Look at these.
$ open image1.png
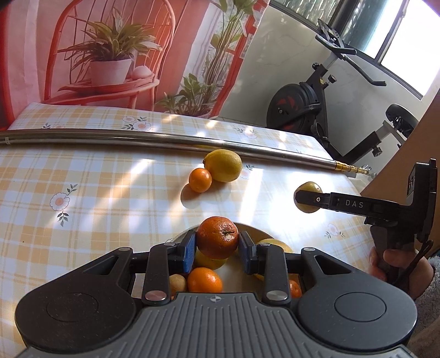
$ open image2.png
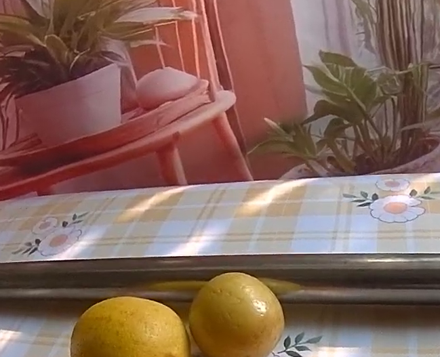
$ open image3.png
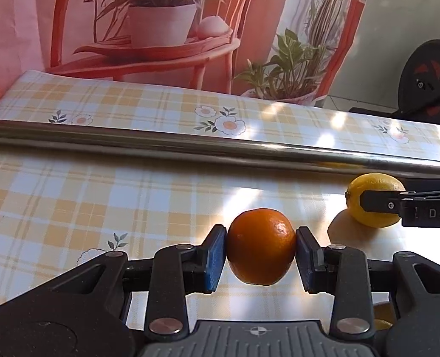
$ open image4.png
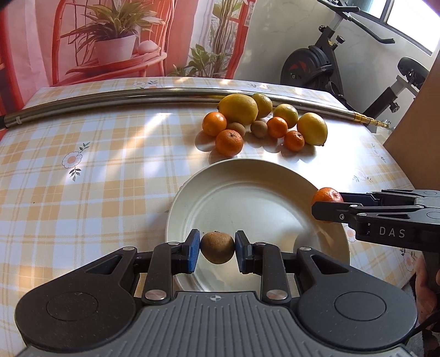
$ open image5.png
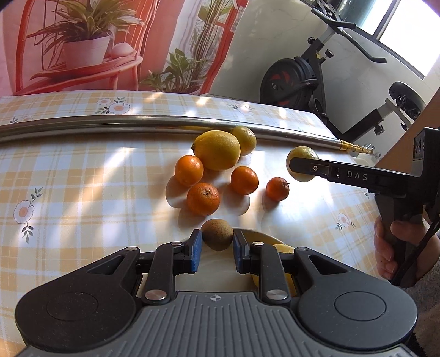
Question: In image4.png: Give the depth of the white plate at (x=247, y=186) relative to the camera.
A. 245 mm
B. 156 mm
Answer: A

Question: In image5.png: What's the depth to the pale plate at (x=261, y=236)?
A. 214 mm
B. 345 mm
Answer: A

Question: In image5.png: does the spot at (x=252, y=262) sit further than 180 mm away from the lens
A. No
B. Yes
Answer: A

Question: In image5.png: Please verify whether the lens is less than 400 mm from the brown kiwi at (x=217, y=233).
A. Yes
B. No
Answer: A

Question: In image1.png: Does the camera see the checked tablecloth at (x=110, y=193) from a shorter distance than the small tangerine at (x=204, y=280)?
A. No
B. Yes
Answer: A

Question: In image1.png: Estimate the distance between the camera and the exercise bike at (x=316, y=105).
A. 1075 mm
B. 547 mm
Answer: A

